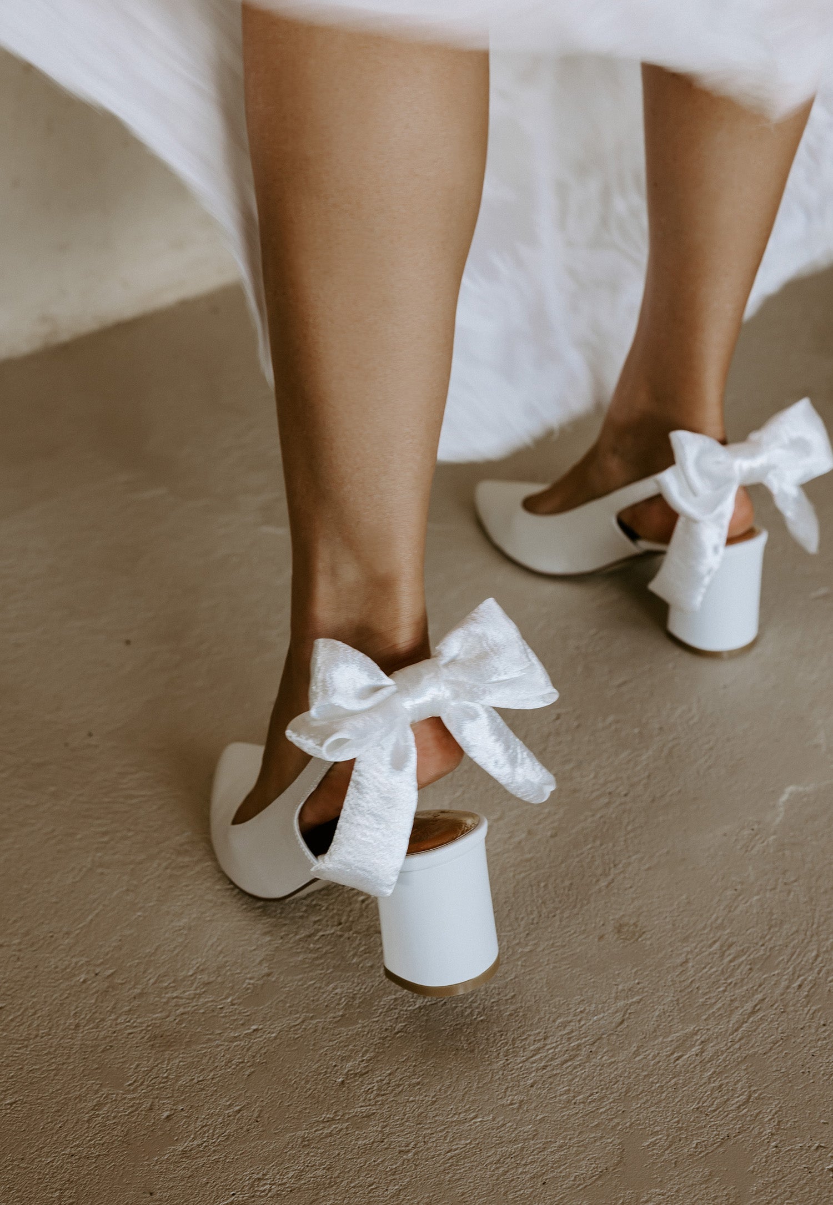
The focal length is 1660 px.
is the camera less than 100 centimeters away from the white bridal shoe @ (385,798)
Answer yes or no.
yes
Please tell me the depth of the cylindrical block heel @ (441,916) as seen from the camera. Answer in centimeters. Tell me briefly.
From where the picture was taken, the cylindrical block heel @ (441,916) is about 61.0 centimeters away.
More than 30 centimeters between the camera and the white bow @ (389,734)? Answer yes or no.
yes
